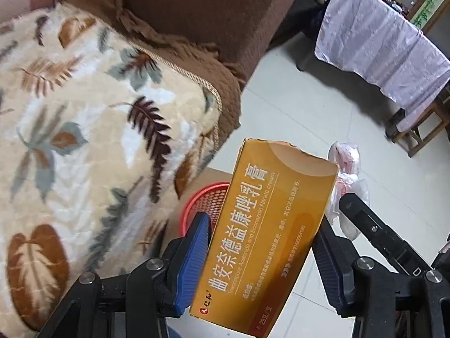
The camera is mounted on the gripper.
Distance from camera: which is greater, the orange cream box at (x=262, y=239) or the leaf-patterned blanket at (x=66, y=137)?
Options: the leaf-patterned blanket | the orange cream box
the leaf-patterned blanket
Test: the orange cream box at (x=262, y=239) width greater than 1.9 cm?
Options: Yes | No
Yes
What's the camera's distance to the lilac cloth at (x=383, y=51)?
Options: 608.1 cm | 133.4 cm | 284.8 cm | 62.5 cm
133.4 cm
